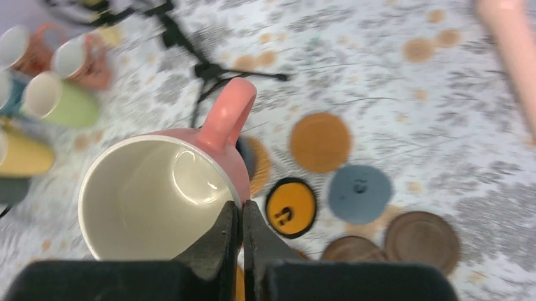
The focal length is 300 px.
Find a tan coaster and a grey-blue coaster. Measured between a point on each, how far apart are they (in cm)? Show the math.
Tan coaster: at (321, 136), depth ≈ 45.1 cm
Grey-blue coaster: at (360, 195), depth ≈ 42.7 cm
Difference across the image ≈ 9.9 cm
Depth difference = 45.1 - 42.7 = 2.4 cm
Total distance = √(difference across the image² + depth difference²) = √(9.9² + 2.4²) = 10.2 cm
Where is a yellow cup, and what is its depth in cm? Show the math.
Pixel: (12, 156)
Edges: (12, 126), (12, 177)
Apparent size = 177 - 126 = 51 px
True size ≈ 9.6 cm
Distance from the camera = focal length × true size / apparent size = 300 × 9.6 / 51 = 56.5 cm
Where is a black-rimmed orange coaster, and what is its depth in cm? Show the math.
Pixel: (292, 202)
Edges: (272, 188), (311, 227)
Apparent size = √((311 - 272)² + (227 - 188)²) = 55 px
True size ≈ 8.0 cm
Distance from the camera = focal length × true size / apparent size = 300 × 8.0 / 55 = 43.6 cm
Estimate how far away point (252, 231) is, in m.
0.102
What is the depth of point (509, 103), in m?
0.388
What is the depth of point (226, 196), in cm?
19.4
